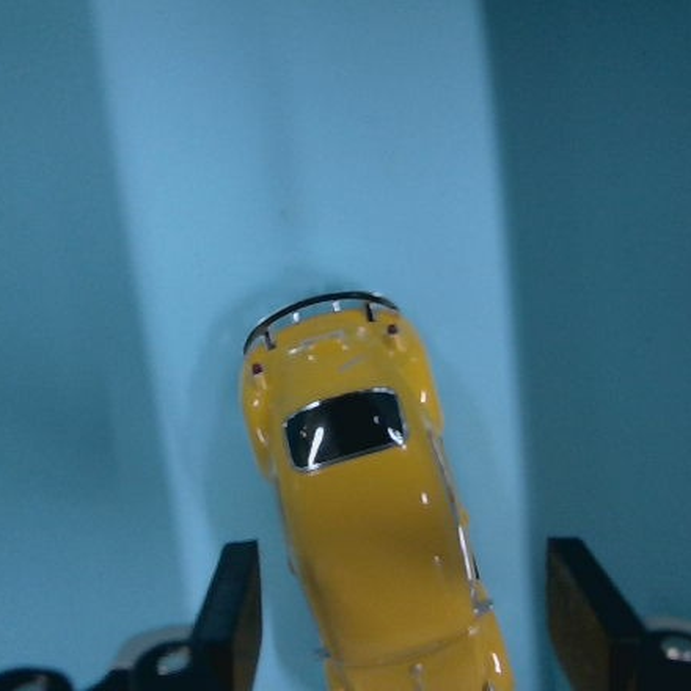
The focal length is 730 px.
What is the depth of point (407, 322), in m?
0.196
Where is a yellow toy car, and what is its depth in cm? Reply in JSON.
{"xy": [341, 409], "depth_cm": 16.2}
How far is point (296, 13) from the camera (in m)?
0.189
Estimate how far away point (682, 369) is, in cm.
20.6
